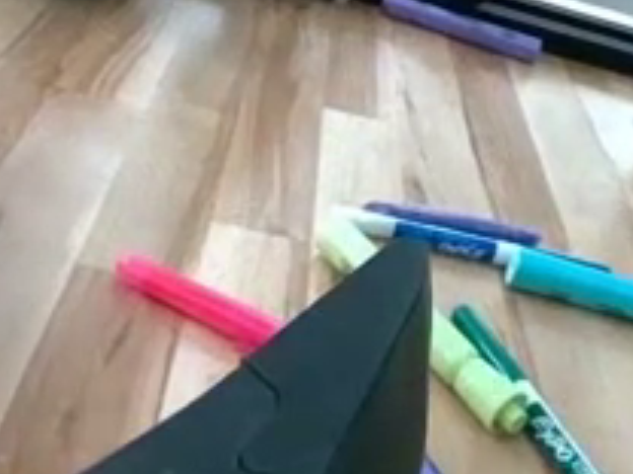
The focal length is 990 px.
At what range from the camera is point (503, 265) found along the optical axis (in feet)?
1.523

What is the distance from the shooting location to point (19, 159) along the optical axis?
0.446 metres

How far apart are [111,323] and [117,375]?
0.027m

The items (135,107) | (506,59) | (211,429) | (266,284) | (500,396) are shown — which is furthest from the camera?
(506,59)

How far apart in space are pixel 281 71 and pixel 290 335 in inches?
20.56

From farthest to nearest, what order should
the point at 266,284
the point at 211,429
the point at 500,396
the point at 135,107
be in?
the point at 135,107 > the point at 266,284 > the point at 500,396 > the point at 211,429

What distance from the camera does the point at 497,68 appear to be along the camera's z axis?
2.280ft

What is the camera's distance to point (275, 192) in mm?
474

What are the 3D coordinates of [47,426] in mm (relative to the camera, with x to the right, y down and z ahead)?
(-80, 57, 326)

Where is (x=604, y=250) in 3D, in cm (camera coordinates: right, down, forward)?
(15.0, 0.8, 50.4)

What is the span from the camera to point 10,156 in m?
0.446

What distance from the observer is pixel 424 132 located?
0.571m

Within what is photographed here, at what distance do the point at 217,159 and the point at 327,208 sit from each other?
5.8 cm

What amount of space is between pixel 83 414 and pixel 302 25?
39.5 cm

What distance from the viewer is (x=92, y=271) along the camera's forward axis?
395 millimetres

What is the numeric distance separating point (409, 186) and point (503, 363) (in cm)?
15.2

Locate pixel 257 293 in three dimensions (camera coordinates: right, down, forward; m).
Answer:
(-0.022, 0.022, 0.407)

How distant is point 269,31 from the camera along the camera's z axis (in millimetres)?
647

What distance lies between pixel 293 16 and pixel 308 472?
2.105 ft

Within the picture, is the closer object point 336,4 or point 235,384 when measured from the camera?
point 235,384

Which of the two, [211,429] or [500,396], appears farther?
[500,396]

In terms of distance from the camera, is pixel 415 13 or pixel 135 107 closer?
pixel 135 107

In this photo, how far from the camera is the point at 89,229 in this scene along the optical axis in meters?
0.417
